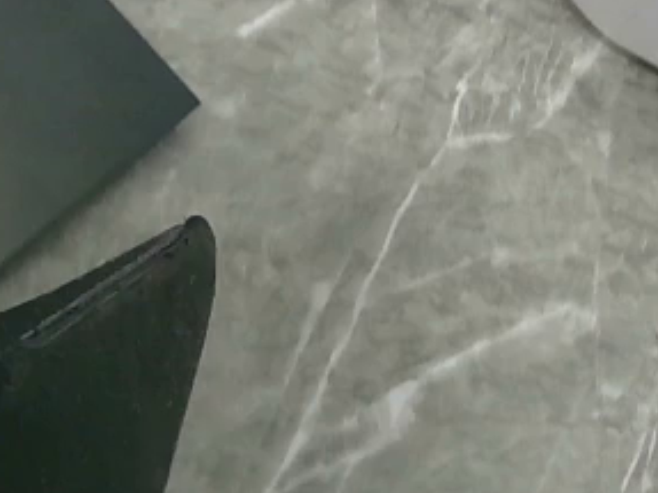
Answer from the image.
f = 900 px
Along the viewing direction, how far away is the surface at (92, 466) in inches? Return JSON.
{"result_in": 4.5}
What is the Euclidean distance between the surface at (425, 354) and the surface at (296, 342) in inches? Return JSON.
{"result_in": 1.8}
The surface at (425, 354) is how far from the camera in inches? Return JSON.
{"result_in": 12.0}
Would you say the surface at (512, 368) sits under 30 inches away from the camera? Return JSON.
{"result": true}
